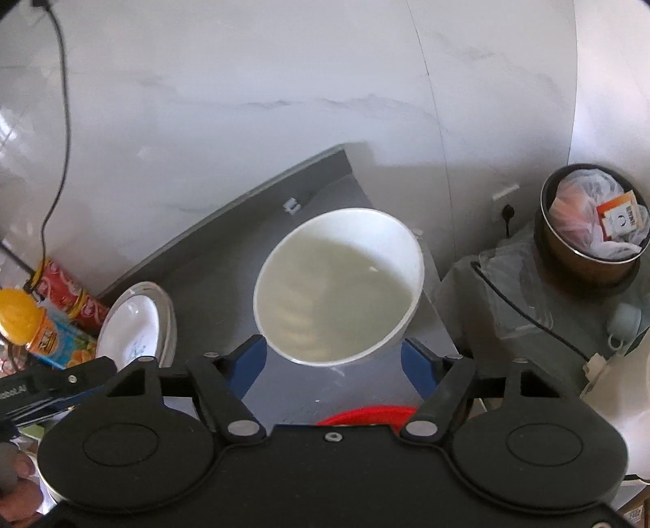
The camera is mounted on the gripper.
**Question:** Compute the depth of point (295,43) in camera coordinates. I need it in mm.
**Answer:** 301 mm

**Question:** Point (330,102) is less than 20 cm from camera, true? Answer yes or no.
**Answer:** No

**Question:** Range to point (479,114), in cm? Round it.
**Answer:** 44 cm

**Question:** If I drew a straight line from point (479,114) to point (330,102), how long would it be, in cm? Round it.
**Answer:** 28 cm

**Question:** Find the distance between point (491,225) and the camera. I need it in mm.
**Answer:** 681 mm

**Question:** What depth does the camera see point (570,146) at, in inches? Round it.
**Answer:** 21 in

